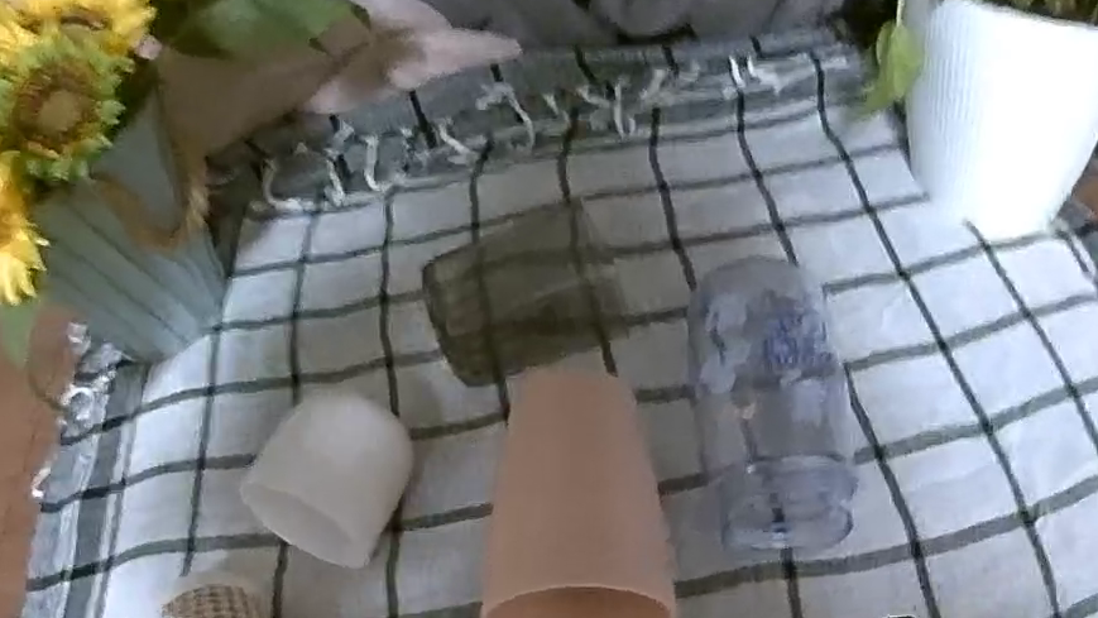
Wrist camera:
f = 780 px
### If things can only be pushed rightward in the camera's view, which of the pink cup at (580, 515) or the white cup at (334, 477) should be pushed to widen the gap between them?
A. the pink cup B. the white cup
A.

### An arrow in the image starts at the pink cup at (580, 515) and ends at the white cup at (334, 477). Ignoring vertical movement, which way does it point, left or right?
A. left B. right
A.

